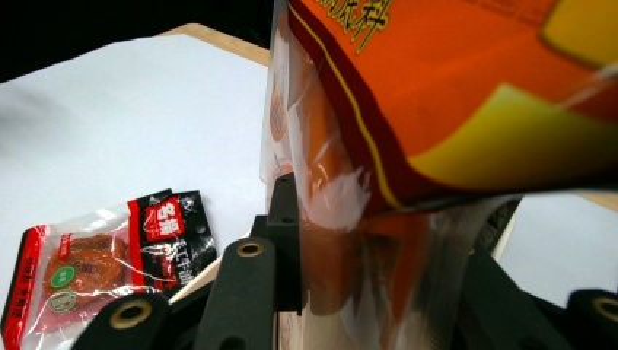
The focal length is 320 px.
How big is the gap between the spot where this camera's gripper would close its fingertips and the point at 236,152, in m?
0.280

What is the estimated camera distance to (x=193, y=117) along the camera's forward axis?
0.423 m

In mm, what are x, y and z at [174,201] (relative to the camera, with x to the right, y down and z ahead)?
(-130, 26, 307)

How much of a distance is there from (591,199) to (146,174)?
0.469 metres

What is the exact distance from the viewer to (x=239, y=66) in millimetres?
519

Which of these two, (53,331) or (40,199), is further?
(40,199)

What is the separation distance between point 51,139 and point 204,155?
20.5 centimetres

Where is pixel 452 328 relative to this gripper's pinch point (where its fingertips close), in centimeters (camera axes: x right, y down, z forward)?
(1.9, 2.3, -5.1)

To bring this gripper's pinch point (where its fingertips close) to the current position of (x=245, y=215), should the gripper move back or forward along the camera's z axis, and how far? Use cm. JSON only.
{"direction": "forward", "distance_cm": 19.7}

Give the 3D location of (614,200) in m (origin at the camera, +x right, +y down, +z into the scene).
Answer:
(0.310, 0.026, 0.320)

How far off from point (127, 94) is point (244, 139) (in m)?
0.218

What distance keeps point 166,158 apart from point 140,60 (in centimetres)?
27.4

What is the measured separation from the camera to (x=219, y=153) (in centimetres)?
37.2

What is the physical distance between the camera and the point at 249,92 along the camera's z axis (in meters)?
0.465

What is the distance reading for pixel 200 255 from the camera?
0.889 ft

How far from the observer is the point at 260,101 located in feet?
1.470

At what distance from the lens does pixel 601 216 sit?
0.999ft

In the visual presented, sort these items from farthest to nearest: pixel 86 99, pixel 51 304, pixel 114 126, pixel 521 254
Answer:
pixel 86 99, pixel 114 126, pixel 521 254, pixel 51 304

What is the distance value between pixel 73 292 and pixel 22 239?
0.277ft

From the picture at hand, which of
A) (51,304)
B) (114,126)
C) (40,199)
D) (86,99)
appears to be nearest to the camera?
(51,304)

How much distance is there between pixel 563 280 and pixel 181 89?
0.504m

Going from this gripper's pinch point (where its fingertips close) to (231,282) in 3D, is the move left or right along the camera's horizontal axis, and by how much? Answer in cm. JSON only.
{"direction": "left", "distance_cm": 2.5}

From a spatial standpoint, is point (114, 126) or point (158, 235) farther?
point (114, 126)

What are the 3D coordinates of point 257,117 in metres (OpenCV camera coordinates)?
(-0.068, -0.076, 0.421)

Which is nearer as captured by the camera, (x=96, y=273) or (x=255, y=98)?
(x=96, y=273)

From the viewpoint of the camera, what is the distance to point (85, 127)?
1.350 feet

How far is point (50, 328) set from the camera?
0.234m
